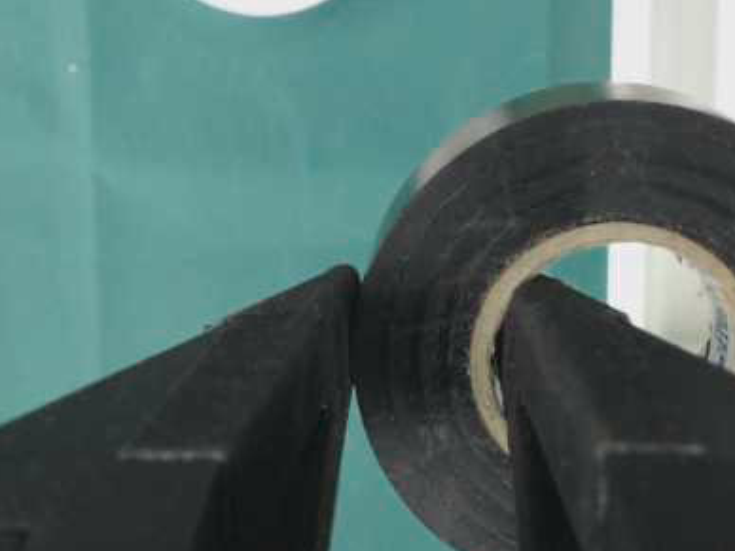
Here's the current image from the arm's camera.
Which object, point 148,247 or point 146,387, has more distance to the camera? Format: JSON
Answer: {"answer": "point 148,247"}
Which object, point 268,534 or point 322,84, has more distance to the camera? Format: JSON
Answer: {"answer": "point 322,84"}
Along the viewing direction, how far away is point 71,40, in meters? Format: JSON
Answer: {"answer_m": 0.377}
Is point 226,194 less than 0.3 metres from the camera? Format: JSON
Answer: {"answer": false}
How far from the camera would you say point 591,2 is, in meters? Format: JSON
Answer: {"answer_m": 0.375}
Point 268,534 from point 591,2, distance, in meters? Format: JSON
Answer: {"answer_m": 0.296}
